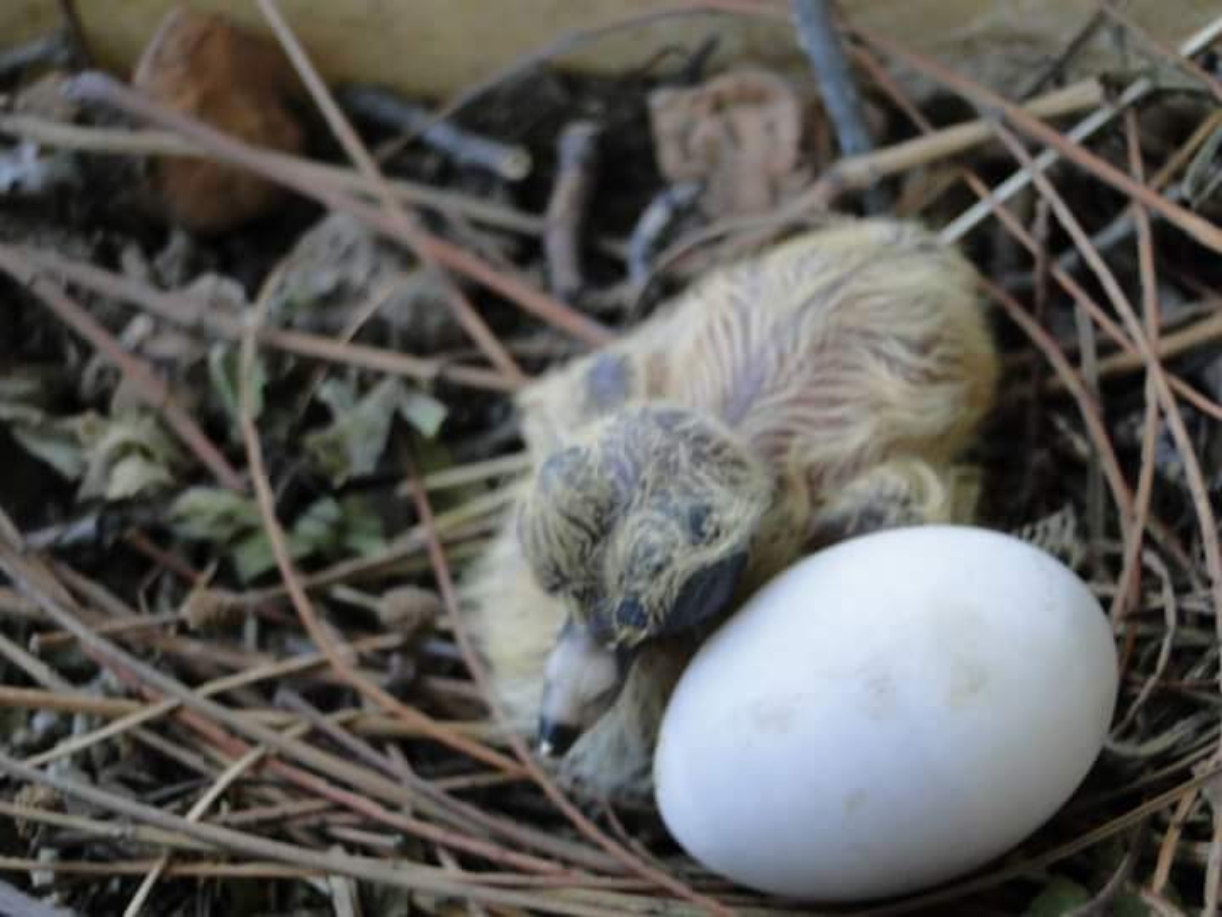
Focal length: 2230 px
The white egg is how far from the camera? Tell me briefly. Answer: The camera is 12.9 cm from the white egg.
I'd like to know the distance between the dry leaf near (734, 140) and the twig near (336, 199). Tell me briefly. Answer: 3.2 cm
Q: distance between the white egg near (888, 714) and pixel (313, 449)? Tell me briefly. Answer: Roughly 5.8 cm.
Estimate the camera's range to the twig near (336, 199). Tell me briefly. Answer: Maybe 17.6 cm.
Find the distance between the dry leaf near (734, 140) and the camera. Tell me briefly. Answer: I'd estimate 17.8 cm.
What's the camera's distance to pixel (255, 442)? Tell me briefly. Answer: Approximately 16.6 cm.
